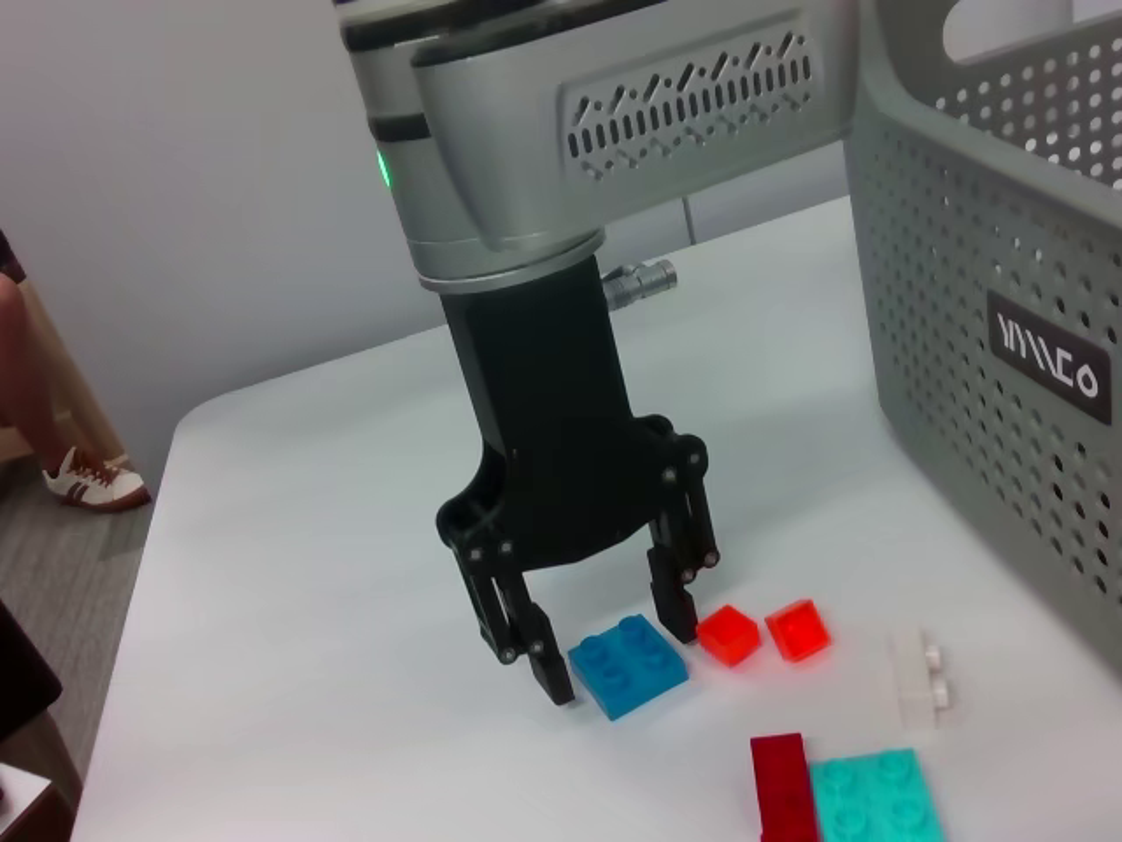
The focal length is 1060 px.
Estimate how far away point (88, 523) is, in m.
2.147
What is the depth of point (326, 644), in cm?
43.9
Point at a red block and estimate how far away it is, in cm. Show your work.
Pixel: (796, 627)
Opposite edges: (786, 607), (810, 654)
Span in pixels = √((810 - 786)² + (654 - 607)²) = 53 px
Actual span ≈ 1.7 cm
Distance = focal length · actual span / span in pixels = 1060 · 1.7 / 53 = 34.0 cm
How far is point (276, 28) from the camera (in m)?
0.594
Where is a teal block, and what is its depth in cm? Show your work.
Pixel: (870, 799)
Opposite edges: (818, 811), (929, 794)
Span in pixels = √((929 - 818)² + (811 - 794)²) = 112 px
Actual span ≈ 3.1 cm
Distance = focal length · actual span / span in pixels = 1060 · 3.1 / 112 = 29.3 cm
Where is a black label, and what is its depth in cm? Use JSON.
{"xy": [1061, 360], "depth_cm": 29.0}
